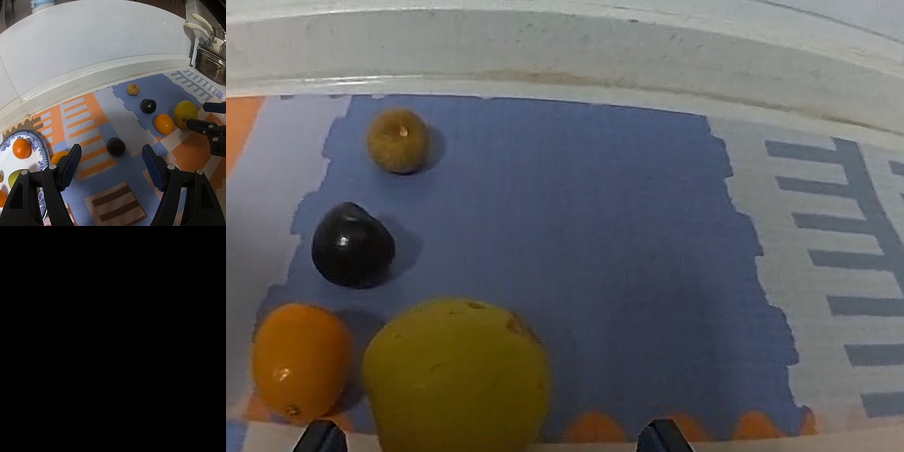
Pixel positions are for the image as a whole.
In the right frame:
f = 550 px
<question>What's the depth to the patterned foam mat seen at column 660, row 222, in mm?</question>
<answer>Approximately 217 millimetres</answer>
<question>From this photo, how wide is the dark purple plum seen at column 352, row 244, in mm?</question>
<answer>Approximately 30 millimetres</answer>
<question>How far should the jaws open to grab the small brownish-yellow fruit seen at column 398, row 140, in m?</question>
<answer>Approximately 0.027 metres</answer>
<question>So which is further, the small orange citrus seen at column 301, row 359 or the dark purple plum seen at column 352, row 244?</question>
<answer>The dark purple plum</answer>
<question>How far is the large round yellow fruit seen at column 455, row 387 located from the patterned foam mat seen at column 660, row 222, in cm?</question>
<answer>Approximately 13.2 centimetres</answer>
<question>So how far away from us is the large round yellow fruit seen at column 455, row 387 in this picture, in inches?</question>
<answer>Approximately 4.8 inches</answer>
